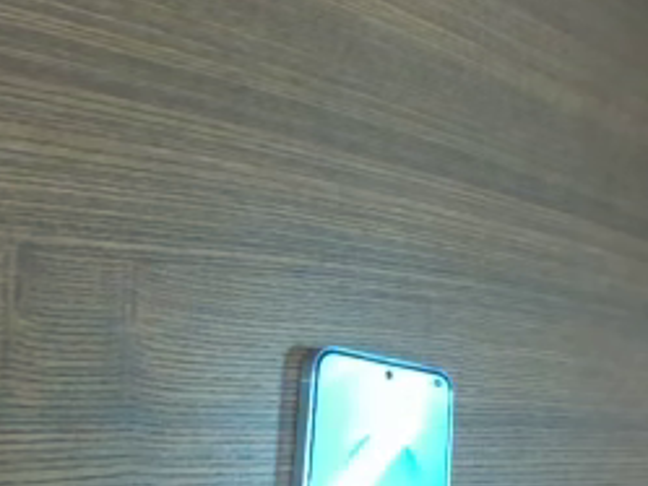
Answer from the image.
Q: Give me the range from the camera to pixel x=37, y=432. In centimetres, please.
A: Roughly 21.6 centimeters.
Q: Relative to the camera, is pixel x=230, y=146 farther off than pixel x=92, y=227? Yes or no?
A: Yes.
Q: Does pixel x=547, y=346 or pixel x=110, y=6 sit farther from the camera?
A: Pixel x=547, y=346.
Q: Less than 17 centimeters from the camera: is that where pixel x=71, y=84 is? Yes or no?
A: No.
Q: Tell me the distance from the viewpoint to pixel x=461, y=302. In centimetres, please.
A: Roughly 34.9 centimeters.
